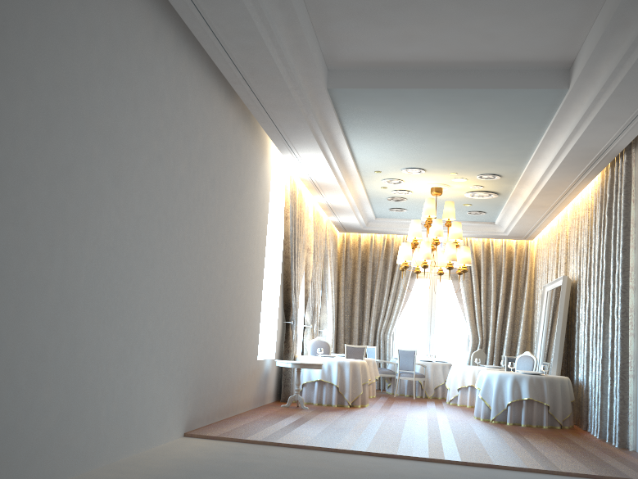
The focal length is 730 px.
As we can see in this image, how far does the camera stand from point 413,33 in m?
8.10

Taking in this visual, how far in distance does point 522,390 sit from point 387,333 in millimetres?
6922

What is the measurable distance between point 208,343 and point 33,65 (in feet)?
15.9

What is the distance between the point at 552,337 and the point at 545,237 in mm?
3983

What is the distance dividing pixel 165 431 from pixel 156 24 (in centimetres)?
408

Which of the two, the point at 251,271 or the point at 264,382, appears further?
the point at 264,382

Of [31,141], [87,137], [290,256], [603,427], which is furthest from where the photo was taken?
[290,256]

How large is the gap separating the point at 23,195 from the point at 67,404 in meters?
1.68

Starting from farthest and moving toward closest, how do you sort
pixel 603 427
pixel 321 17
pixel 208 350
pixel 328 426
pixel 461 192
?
pixel 461 192, pixel 603 427, pixel 328 426, pixel 208 350, pixel 321 17

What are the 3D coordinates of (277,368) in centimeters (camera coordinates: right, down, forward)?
(-76, 234, 1313)

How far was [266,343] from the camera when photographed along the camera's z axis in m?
12.9

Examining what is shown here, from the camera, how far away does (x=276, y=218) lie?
1325cm

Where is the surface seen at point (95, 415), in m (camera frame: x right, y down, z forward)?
(-1.82, 1.44, 5.82)

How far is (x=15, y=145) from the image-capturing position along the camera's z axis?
4.53 metres

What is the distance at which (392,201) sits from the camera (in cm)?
1627

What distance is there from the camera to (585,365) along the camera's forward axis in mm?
12246

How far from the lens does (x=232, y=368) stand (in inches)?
394

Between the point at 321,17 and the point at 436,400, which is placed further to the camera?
the point at 436,400

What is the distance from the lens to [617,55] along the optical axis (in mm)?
7512

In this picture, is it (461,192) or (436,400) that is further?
(436,400)

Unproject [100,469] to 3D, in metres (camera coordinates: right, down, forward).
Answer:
(-1.80, 1.89, 5.86)

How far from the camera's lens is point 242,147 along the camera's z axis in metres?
10.1

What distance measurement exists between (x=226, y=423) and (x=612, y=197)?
22.1 feet
